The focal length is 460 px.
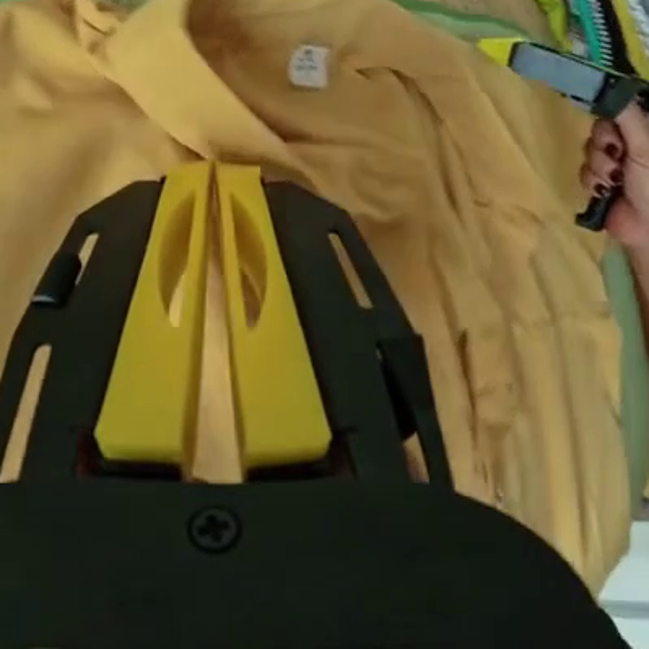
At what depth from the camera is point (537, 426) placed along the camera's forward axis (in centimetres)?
36.5

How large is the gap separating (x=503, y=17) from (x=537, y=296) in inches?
14.66

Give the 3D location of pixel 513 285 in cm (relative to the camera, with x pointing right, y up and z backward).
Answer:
(15.1, 2.4, -35.8)

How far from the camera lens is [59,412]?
6.5 cm

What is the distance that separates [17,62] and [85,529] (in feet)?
0.572

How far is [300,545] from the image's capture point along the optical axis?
0.186ft

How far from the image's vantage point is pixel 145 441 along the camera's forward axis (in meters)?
0.066

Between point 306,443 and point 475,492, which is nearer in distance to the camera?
point 306,443

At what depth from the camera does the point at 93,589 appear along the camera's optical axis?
0.047 m

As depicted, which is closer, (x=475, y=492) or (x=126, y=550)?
(x=126, y=550)

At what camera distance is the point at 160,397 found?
0.071m

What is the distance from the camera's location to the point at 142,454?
0.066m

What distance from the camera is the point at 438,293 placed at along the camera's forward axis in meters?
0.290

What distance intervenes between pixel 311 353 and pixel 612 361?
0.514m

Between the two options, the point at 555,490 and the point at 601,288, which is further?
the point at 601,288

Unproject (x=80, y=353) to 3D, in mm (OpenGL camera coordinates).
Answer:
(-41, -7, -72)

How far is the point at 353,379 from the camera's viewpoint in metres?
0.080

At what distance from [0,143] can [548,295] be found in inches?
16.62

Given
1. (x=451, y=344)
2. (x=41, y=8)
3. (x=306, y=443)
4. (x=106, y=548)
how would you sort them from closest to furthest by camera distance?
(x=106, y=548) < (x=306, y=443) < (x=41, y=8) < (x=451, y=344)

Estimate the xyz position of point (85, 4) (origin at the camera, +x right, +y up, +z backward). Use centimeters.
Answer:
(-9.8, 13.1, -14.0)

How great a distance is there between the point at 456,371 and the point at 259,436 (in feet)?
0.807

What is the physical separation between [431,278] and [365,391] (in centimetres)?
22.1

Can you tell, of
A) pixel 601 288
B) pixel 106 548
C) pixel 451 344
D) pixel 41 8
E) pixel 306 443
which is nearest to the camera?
pixel 106 548
